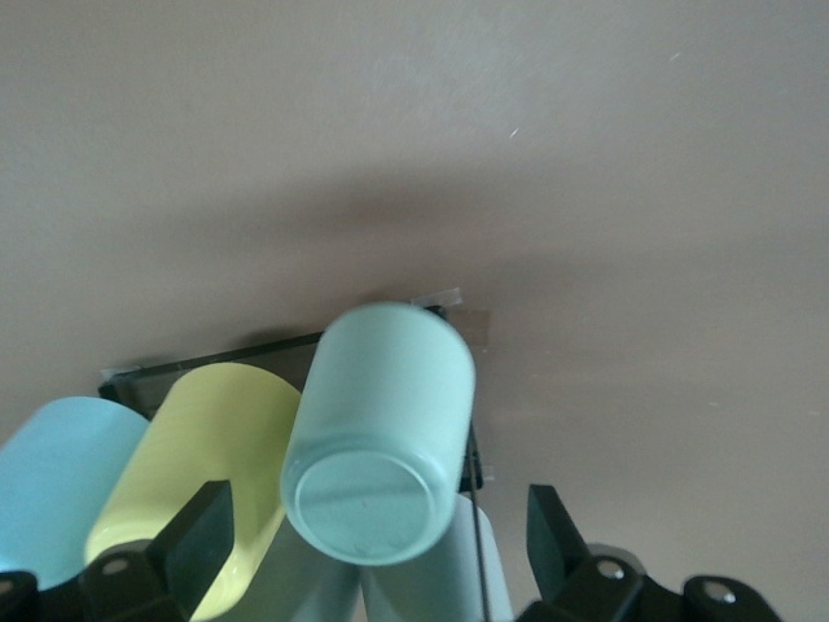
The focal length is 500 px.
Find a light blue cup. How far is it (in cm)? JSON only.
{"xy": [381, 428], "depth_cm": 16.5}
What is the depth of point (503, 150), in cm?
27.4
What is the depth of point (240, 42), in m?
0.257
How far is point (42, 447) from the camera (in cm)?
21.2
